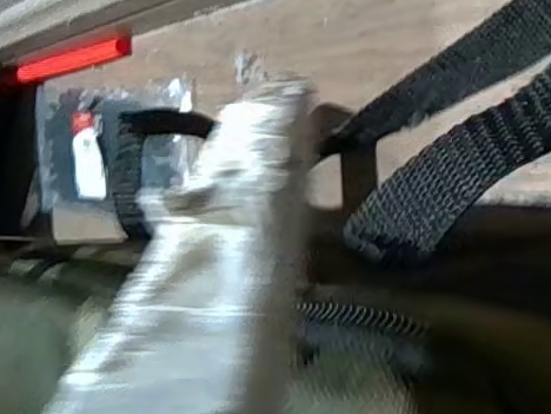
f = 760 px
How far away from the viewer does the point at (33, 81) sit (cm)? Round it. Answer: roughly 64 cm
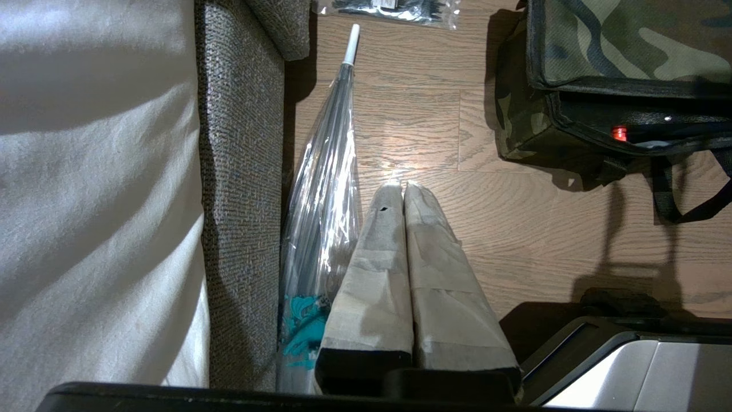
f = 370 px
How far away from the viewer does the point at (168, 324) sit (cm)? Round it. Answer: roughly 22 cm
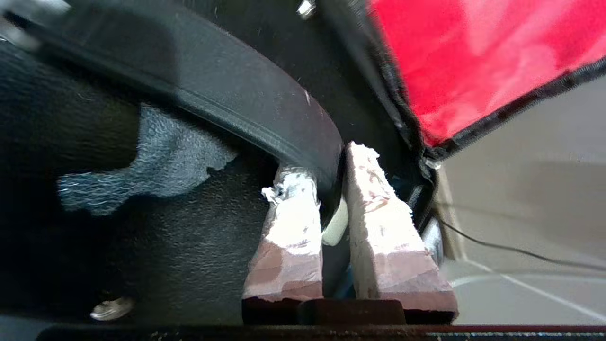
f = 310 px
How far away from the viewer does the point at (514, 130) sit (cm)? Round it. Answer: roughly 31 cm
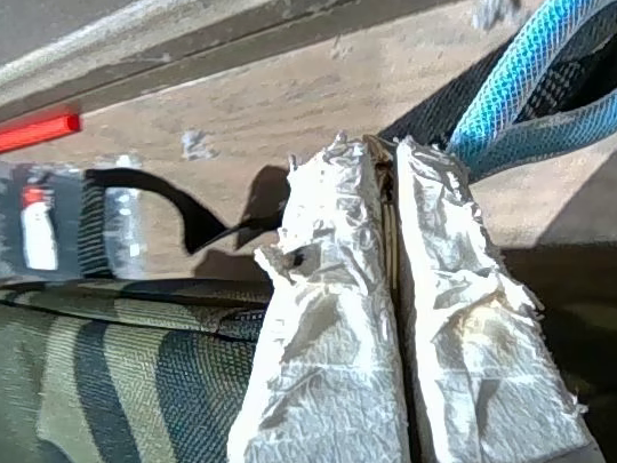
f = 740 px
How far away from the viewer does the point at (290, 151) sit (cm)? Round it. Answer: roughly 37 cm
